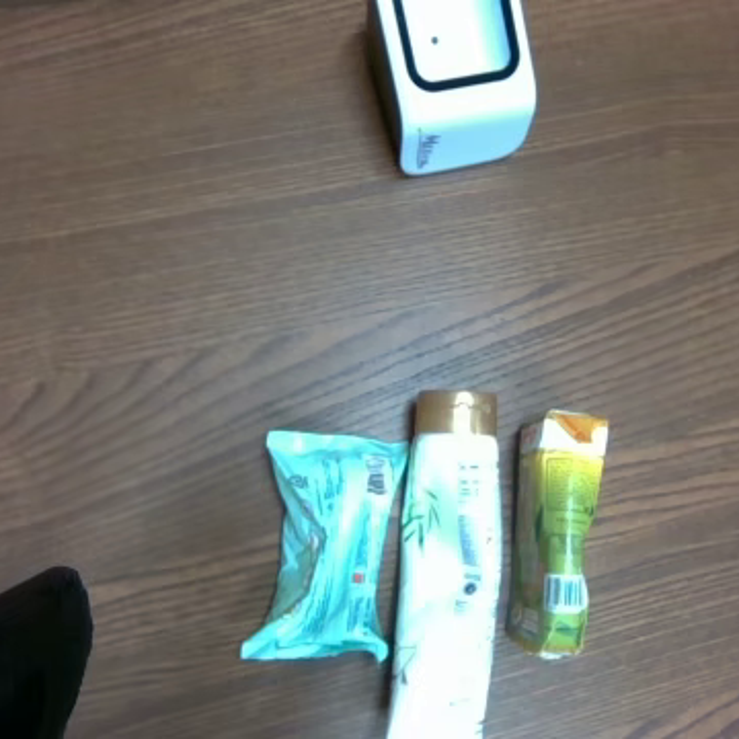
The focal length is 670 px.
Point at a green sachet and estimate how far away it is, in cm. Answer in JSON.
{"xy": [559, 536], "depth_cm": 36.4}
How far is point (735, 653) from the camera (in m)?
0.425
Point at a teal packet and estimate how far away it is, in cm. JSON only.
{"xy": [323, 545], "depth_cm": 37.4}
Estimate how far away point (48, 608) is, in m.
0.085
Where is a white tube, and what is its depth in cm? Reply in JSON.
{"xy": [450, 565], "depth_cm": 36.8}
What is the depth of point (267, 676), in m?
0.383
